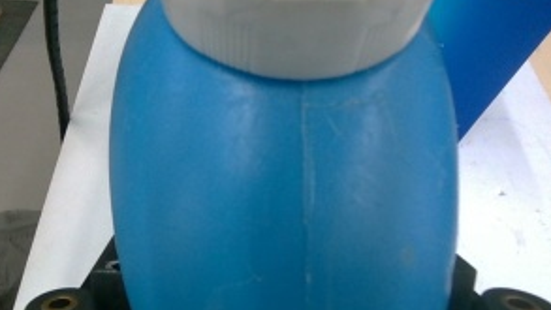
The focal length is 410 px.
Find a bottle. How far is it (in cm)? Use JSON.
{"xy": [284, 194], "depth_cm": 5.5}
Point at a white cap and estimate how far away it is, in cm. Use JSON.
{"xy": [284, 31], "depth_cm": 4.7}
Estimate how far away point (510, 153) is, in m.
0.396
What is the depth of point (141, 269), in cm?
6.4
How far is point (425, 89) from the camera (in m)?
0.056
